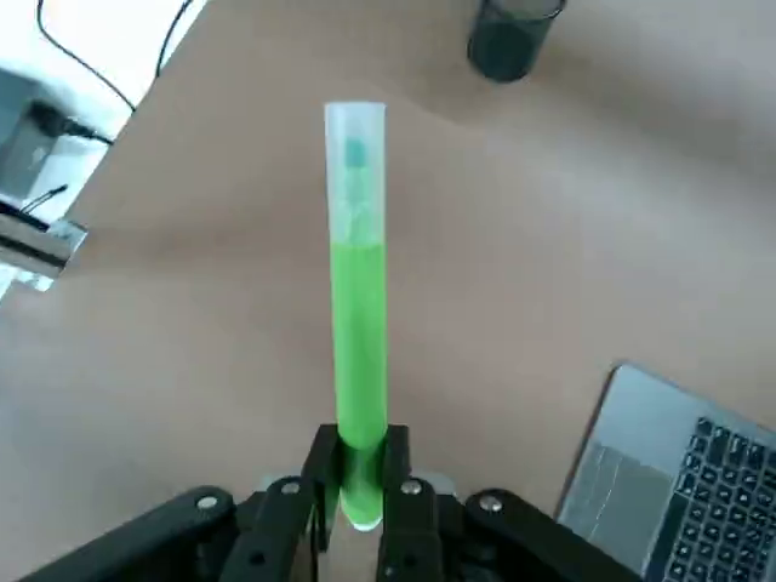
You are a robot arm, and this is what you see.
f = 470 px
Jaw opening for the green pen? (in cm) Just the number.
1.5
What's the camera depth reading for the green pen? (in cm) Just the number.
12.3
